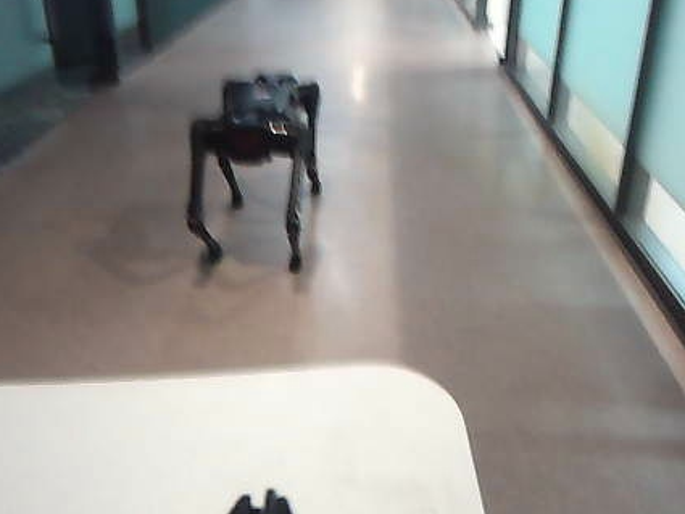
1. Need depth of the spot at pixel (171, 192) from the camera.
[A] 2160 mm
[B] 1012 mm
A
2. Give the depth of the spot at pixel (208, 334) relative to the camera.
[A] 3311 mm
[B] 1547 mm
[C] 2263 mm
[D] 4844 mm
B
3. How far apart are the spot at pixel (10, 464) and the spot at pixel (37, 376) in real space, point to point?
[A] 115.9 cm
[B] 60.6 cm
A
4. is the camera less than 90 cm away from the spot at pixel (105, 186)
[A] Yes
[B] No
B
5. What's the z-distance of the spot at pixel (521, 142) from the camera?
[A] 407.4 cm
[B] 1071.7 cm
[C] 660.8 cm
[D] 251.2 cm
D
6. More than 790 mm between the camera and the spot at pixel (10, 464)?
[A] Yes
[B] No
B
